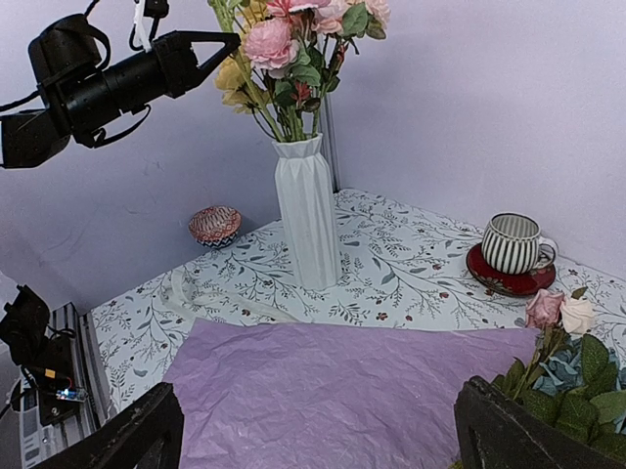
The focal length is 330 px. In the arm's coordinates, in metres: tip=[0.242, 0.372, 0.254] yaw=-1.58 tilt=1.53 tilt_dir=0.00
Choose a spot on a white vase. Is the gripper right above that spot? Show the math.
White vase: at (303, 171)
Spot straight below the gripper: below the picture
Gap right in the picture ≈ -0.020 m
Gap up in the picture ≈ 0.371 m
Picture right, in the arm's axes = (cos(yaw), sin(yaw)) = (cos(-1.58), sin(-1.58)) = (-0.009, -1.000)
Picture up, in the arm's axes = (-sin(yaw), cos(yaw)) = (1.000, -0.009)
Move = gap right * picture right + gap up * picture up = -0.020 * (-0.009, -1.000) + 0.371 * (1.000, -0.009) = (0.371, 0.017) m
Goal = tip + move = (0.242, 0.372) + (0.371, 0.017) = (0.613, 0.389) m
Length of the move = sqrt(0.371^2 + 0.017^2) = 0.371 m
Lined up (within 0.02 m)? 0.371 >= 0.02, so no
